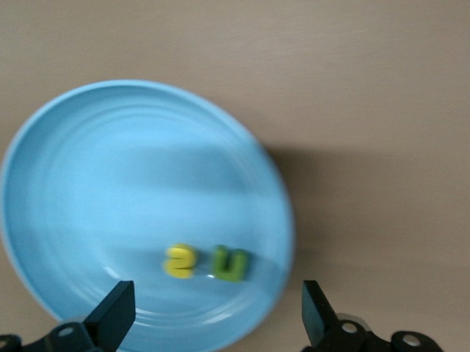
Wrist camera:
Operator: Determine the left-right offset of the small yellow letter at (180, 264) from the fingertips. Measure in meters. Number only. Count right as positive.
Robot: -0.030
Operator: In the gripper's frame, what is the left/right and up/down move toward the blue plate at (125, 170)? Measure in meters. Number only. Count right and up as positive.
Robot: (-0.066, 0.065)
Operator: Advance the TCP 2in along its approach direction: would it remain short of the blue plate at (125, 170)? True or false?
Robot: false
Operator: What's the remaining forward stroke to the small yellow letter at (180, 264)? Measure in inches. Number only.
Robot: 1.4
